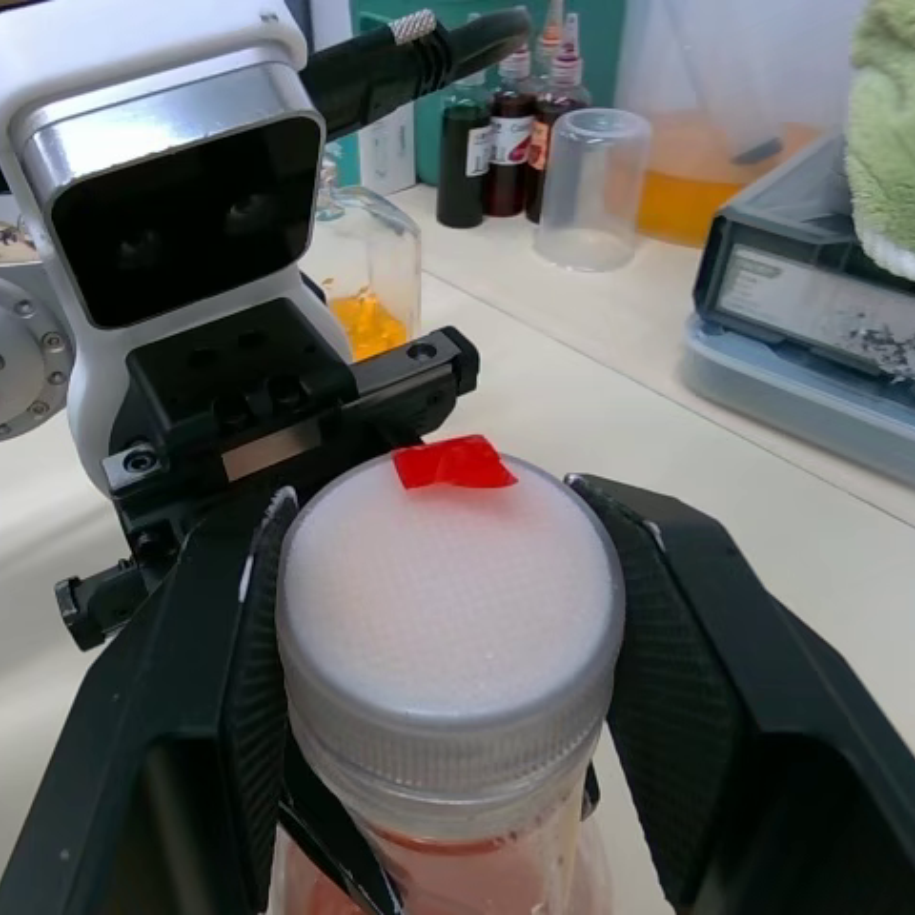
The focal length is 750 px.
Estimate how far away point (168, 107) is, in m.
0.097
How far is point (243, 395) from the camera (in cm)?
12.9
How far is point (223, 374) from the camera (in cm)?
13.0
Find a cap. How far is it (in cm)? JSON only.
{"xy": [450, 618], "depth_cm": 7.5}
